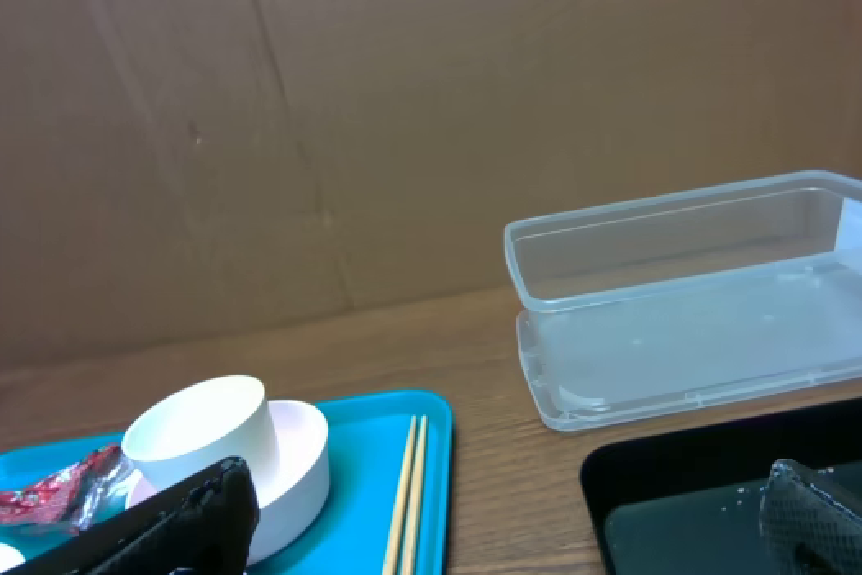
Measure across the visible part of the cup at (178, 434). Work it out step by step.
Actual span ≈ 8.2 cm
Edges: (125, 434), (274, 434)
Apparent span = 274 − 125 = 149 px
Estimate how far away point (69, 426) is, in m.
0.509
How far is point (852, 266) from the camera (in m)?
0.363
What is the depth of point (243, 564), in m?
0.092
